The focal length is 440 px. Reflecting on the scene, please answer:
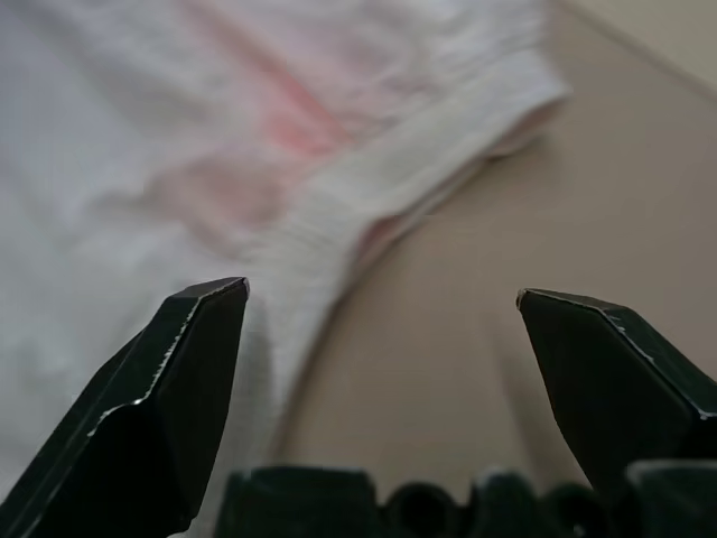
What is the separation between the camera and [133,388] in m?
0.058

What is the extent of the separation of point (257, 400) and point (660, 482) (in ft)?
0.252

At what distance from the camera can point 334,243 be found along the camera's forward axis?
0.380ft

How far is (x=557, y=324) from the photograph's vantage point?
0.284ft

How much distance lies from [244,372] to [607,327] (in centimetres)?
7.6

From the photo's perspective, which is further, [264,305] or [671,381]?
[264,305]

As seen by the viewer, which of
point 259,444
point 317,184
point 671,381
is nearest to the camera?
point 671,381

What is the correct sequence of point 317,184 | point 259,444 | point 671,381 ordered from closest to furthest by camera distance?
point 671,381, point 259,444, point 317,184

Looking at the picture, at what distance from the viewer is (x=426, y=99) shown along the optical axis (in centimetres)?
16.6

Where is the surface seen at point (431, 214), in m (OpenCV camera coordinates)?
(0.028, -0.019, 0.156)

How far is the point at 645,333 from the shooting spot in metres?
0.068

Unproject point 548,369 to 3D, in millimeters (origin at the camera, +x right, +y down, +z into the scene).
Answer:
(40, 21, 91)

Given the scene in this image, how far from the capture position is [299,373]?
0.110 meters

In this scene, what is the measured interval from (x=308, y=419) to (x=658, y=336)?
7.7 cm

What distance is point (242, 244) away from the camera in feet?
0.431

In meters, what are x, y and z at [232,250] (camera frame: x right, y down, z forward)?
(-0.035, -0.005, 0.130)

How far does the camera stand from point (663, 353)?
0.065m

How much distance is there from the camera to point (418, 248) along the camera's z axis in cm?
14.7

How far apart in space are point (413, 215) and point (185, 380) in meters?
0.103

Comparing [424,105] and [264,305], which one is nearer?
[264,305]

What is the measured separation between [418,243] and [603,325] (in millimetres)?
81

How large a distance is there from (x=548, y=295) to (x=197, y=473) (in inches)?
2.93
